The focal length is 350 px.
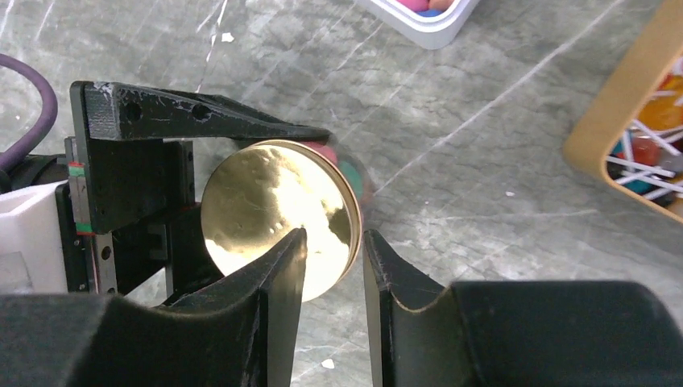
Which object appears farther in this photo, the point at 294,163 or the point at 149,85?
the point at 149,85

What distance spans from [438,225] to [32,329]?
207 millimetres

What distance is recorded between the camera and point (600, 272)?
0.664 ft

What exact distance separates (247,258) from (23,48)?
263 mm

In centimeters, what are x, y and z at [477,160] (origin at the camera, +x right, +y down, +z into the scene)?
(7.6, -1.8, 20.5)

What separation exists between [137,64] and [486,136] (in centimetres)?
24.2

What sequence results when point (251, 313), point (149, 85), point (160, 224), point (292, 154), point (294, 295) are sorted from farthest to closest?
1. point (149, 85)
2. point (160, 224)
3. point (292, 154)
4. point (294, 295)
5. point (251, 313)

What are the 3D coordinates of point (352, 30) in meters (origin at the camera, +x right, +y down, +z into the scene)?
(0.003, -0.095, 0.205)

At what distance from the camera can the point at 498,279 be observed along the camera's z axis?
0.716 ft

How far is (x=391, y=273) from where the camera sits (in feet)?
0.302

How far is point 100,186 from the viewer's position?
0.139 metres

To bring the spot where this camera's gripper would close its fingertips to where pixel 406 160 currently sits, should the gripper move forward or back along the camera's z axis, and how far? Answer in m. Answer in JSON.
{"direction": "forward", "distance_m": 0.066}

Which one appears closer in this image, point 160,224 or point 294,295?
point 294,295

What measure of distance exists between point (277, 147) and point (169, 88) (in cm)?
13.5

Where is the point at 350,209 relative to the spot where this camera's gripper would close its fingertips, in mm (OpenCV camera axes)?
(7, -11, 13)

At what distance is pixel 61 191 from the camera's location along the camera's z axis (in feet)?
0.447

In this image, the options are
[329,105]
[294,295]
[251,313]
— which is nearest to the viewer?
[251,313]

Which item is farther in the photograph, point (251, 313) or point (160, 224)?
point (160, 224)

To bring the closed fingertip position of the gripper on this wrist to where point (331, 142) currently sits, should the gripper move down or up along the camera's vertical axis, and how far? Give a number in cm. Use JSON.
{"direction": "up", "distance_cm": 5.0}

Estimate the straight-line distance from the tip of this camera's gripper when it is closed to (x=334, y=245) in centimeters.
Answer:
1.6

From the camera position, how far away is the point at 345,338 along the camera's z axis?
25.7cm

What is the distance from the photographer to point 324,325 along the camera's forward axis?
10.20 inches

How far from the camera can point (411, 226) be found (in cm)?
22.5

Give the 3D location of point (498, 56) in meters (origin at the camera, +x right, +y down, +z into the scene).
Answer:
(0.082, -0.074, 0.190)

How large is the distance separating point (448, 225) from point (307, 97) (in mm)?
120

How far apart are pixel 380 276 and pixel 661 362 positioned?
64 millimetres

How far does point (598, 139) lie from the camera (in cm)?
15.4
